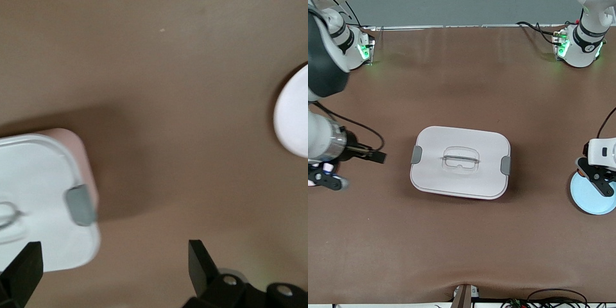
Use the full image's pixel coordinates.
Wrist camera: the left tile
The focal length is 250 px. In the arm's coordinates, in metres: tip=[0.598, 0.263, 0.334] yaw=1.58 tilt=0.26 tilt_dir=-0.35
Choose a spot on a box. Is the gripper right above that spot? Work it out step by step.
Box: pixel (2, 199)
Where the gripper would land: (139, 125)
Error right in the picture ~ -0.201 m
Error up in the picture ~ -0.078 m
Picture right, in the arm's axes = (cos(yaw), sin(yaw)) = (cos(1.58), sin(1.58)) = (-0.009, 1.000)
Picture up, in the arm's axes = (-sin(yaw), cos(yaw)) = (-1.000, -0.009)
Move = error right * picture right + error up * picture up = -0.201 * (-0.009, 1.000) + (-0.078) * (-1.000, -0.009) = (0.080, -0.200) m
Goal = tip + move = (0.598, 0.263) + (0.080, -0.200) = (0.678, 0.063) m
Length of the move = sqrt(0.080**2 + (-0.200)**2) = 0.215 m
Lined up (within 0.02 m)? 0.215 >= 0.02, so no
